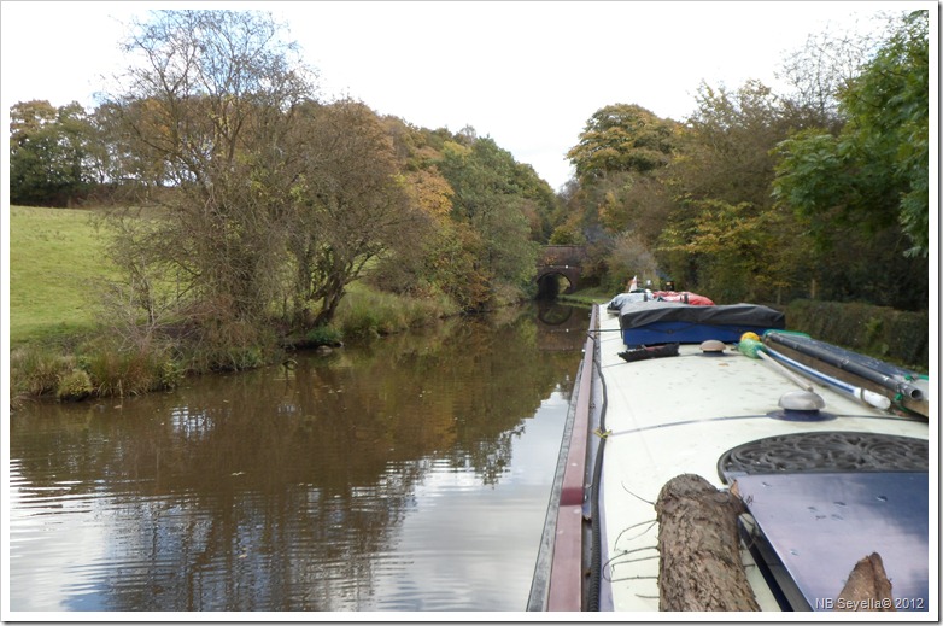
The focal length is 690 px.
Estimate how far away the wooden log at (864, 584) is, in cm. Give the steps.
Edges: (833, 607), (895, 607)
Real size ≈ 16.5 cm
Apparent size = 895 - 833 = 62 px
Distance from the camera = focal length × real size / apparent size = 690 × 16.5 / 62 = 183.6 cm
